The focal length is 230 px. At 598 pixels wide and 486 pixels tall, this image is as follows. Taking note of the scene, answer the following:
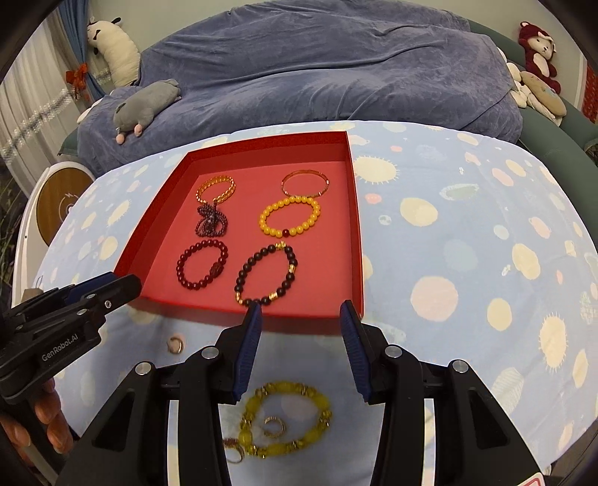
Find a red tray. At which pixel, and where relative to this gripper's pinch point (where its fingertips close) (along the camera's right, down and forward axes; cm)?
(357,239), offset (4.3, -4.6, 4.4)

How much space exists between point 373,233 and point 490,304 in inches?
5.68

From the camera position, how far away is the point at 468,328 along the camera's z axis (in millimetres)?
156

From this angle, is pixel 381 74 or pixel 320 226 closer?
pixel 320 226

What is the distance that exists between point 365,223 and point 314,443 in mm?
212

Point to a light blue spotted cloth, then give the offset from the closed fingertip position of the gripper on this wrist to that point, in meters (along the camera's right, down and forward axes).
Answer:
(467,262), offset (0.170, -0.026, 0.063)

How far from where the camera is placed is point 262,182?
30.2cm

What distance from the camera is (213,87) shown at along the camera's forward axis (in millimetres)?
957

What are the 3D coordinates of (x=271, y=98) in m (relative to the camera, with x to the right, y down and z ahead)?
(-0.105, -0.554, 0.706)

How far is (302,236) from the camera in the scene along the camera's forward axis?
0.237 metres

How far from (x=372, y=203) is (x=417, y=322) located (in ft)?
0.466

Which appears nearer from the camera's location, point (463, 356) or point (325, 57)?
point (463, 356)

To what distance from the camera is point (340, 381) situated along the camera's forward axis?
0.155 meters

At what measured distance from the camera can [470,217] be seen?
22.3cm

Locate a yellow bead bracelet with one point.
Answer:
(323, 415)

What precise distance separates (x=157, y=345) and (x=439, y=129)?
0.562m

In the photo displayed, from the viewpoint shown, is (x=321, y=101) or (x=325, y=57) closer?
(x=321, y=101)

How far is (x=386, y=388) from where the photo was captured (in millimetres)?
65

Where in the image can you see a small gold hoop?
(175,344)

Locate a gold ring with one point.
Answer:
[275,426]

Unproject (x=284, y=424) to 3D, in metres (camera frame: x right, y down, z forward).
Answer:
(-0.012, 0.131, 0.139)

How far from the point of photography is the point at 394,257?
8.24 inches
